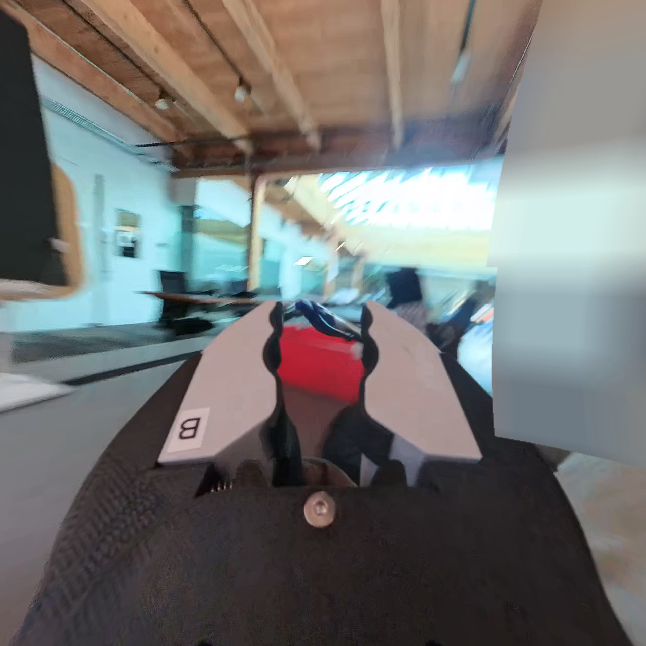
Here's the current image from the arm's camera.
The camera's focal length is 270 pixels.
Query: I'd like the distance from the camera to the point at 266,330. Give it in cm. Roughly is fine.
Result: 10
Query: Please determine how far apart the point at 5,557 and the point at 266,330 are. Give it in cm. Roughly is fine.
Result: 26
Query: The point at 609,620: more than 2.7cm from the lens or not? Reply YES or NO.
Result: YES
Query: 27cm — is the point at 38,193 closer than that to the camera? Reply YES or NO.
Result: NO
